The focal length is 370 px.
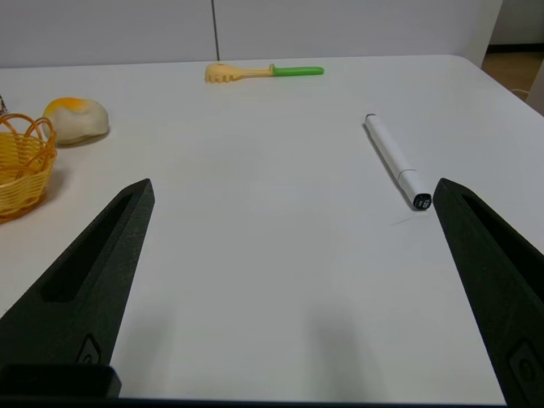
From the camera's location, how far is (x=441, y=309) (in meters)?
0.23

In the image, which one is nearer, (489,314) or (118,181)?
(489,314)

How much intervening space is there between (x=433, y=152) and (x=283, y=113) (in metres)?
0.18

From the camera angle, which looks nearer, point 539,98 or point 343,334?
point 343,334

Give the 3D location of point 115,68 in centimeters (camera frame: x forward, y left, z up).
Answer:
(59.9, 25.9, 22.5)

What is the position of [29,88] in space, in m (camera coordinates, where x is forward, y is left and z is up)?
(0.548, 0.371, 0.177)

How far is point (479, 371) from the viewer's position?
0.20 metres

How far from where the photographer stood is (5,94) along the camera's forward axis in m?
0.54

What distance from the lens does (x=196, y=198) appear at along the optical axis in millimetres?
321

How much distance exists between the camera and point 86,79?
56.8cm

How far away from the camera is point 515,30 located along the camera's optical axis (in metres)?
2.25

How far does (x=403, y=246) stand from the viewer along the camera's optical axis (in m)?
0.27

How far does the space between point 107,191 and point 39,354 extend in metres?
0.29

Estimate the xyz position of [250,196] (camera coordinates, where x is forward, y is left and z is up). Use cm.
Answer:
(32.2, 1.9, 0.6)

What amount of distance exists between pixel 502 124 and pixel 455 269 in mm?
255

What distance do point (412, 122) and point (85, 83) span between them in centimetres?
47.2

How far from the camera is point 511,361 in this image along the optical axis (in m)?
0.08

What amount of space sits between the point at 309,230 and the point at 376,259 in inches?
2.15

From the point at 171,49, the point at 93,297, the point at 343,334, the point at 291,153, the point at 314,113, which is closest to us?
the point at 93,297

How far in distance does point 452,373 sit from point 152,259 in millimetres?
200

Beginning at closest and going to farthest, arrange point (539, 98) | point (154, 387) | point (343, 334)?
point (154, 387) < point (343, 334) < point (539, 98)

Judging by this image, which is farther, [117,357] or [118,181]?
[118,181]

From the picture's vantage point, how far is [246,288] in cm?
24.2
